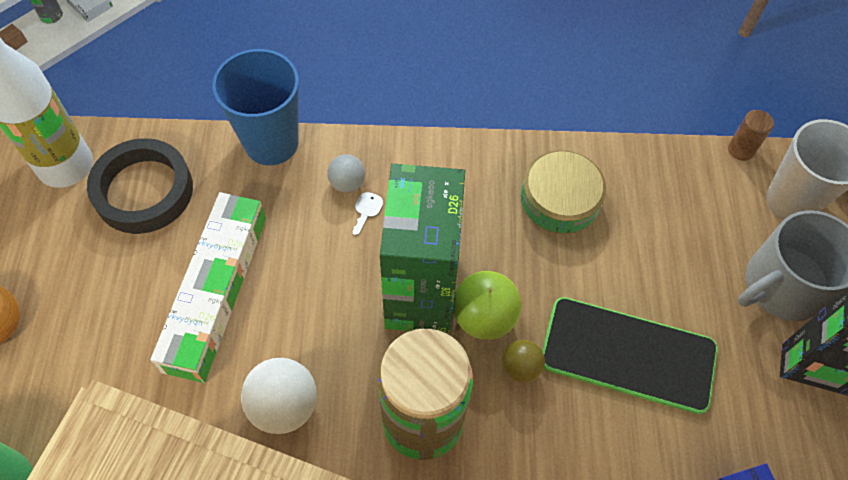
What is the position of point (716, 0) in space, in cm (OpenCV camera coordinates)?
(70.4, -57.7, 194.4)

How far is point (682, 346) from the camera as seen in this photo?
0.78m

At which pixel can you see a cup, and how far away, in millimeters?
(258,93), 859 millimeters

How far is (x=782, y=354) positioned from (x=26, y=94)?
750 mm

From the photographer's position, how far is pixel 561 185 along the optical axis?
0.83 metres

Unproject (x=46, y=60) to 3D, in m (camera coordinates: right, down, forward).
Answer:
(-0.842, -0.400, 1.800)

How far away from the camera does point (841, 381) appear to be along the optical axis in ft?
2.43

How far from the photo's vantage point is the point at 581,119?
69.78 inches

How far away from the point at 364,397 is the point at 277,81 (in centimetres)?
33.9

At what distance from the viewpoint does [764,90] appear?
181.9 centimetres

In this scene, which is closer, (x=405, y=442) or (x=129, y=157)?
(x=405, y=442)

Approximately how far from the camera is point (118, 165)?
858 millimetres

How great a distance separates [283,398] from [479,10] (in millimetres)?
1425

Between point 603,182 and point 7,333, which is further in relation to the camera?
point 603,182

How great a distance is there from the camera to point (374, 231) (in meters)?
0.84

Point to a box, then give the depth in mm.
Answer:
(421, 246), 649 mm

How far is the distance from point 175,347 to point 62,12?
4.656 feet

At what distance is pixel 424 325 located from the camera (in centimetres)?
77.0
